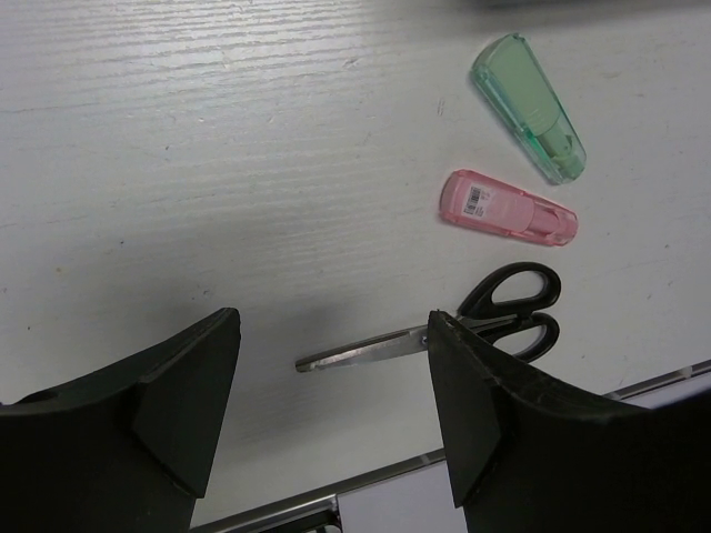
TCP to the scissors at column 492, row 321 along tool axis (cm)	5.4
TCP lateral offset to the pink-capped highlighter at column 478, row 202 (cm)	right: 6.9
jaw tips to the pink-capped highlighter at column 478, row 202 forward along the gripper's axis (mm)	81
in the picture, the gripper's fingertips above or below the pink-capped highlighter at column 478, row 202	below
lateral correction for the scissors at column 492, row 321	right
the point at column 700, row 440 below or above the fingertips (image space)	below
